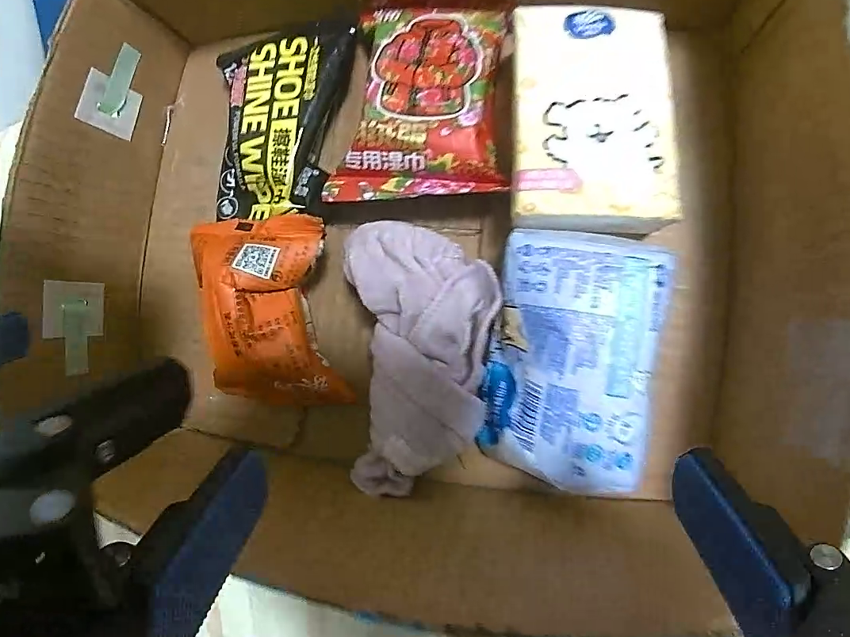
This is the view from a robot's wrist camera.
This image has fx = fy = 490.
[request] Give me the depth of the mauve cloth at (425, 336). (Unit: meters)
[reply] 0.188
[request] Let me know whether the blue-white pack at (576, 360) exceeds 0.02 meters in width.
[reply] yes
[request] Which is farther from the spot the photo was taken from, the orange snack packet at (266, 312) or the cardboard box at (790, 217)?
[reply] orange snack packet
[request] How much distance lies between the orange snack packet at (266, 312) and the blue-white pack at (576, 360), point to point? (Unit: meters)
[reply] 0.126
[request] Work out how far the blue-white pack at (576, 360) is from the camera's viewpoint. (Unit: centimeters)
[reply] 17.6
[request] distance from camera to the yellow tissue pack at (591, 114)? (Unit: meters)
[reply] 0.172
